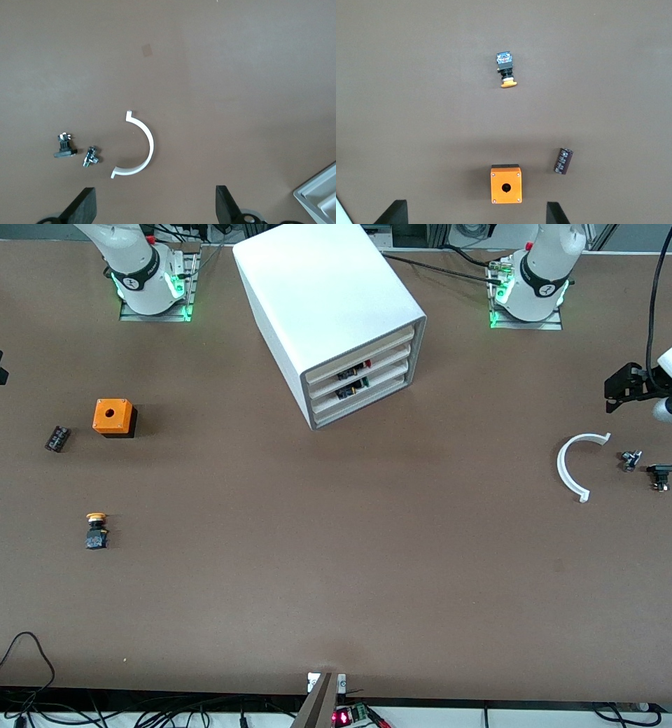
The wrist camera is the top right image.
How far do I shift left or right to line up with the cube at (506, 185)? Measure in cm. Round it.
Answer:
Maybe 4 centimeters to the right.
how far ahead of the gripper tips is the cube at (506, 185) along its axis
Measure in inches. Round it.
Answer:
Approximately 15 inches.
